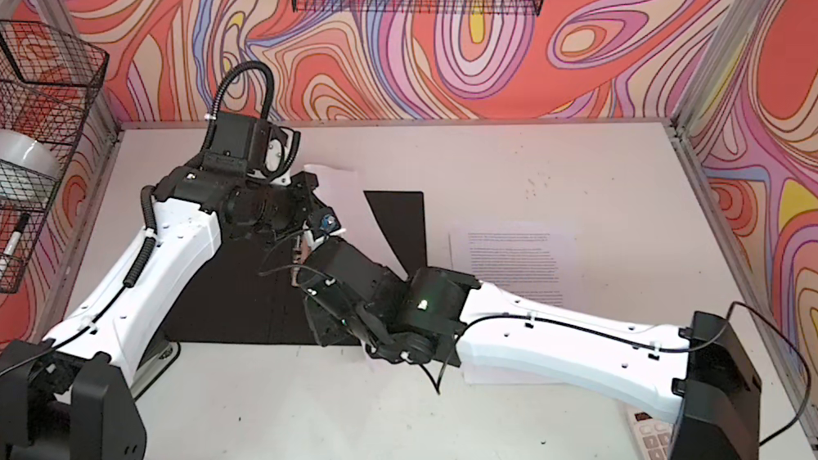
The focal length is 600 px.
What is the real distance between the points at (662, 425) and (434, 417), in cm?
31.5
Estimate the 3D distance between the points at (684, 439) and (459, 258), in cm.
59.5
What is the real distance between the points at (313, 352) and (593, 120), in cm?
78.3
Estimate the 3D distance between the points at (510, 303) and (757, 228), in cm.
77.1
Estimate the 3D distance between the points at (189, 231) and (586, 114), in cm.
98.1
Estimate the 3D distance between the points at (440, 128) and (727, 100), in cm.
55.0
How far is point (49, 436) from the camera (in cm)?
45.3
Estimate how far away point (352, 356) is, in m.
0.918
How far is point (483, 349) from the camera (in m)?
0.516
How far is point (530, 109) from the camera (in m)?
1.272
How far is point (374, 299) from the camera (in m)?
0.566
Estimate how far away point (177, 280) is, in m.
0.541
